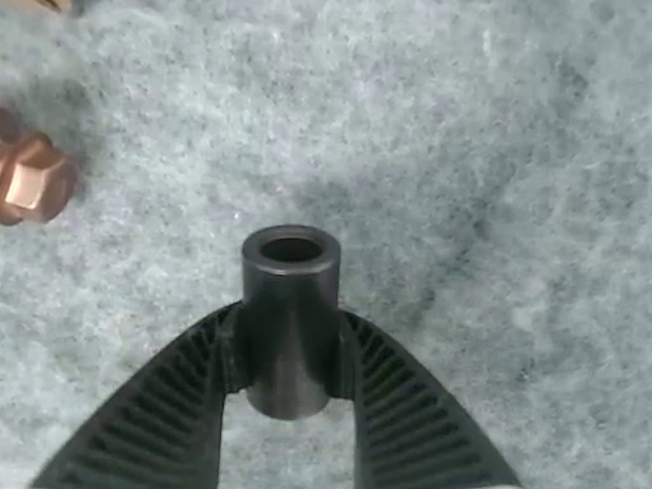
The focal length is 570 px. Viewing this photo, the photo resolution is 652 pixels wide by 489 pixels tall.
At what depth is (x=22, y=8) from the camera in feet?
0.41

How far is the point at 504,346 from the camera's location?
13.8 cm

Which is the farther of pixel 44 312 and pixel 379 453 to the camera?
pixel 44 312

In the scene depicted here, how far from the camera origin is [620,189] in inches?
5.30

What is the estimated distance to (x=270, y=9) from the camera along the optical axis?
12.6 cm

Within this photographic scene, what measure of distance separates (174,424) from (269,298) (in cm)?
2.7

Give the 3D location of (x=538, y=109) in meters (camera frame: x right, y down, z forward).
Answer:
(0.049, -0.031, 0.132)

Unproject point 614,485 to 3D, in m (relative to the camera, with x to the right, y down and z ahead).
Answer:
(0.071, 0.060, 0.144)

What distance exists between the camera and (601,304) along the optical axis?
13.8 centimetres

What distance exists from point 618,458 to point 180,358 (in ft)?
0.36

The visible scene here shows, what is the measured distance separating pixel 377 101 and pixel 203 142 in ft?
0.13

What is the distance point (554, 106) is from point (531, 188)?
0.02 m

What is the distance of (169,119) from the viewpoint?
0.421ft

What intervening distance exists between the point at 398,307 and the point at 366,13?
2.65 inches

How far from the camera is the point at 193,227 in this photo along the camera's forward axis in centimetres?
13.1

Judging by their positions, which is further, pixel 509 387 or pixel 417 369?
pixel 509 387

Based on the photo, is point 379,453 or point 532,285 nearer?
point 379,453

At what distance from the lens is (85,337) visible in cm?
13.3

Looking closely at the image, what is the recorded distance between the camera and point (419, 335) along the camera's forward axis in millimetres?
137

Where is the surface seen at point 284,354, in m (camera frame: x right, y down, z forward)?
(-0.008, 0.021, 0.112)

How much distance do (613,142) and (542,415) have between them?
67mm
